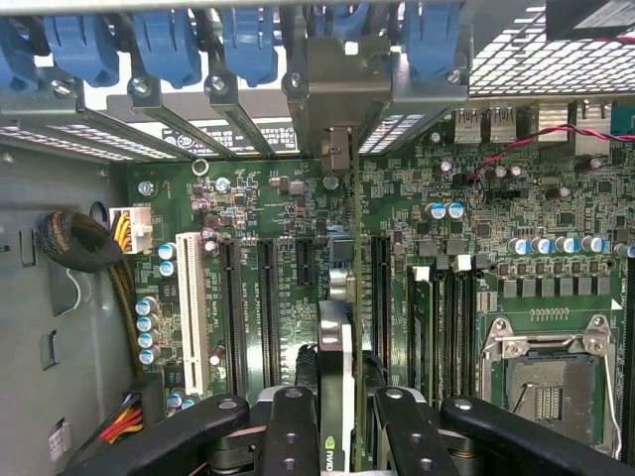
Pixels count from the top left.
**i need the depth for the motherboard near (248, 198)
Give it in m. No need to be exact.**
About 0.21 m.

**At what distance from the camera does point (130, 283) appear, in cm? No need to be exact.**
Estimated at 21 cm.

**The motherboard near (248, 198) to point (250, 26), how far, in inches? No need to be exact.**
About 5 in.

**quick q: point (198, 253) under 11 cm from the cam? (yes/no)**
No

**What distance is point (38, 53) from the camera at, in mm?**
The camera is 97 mm from point (38, 53).

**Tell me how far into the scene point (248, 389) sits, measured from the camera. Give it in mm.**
I'd estimate 220 mm.

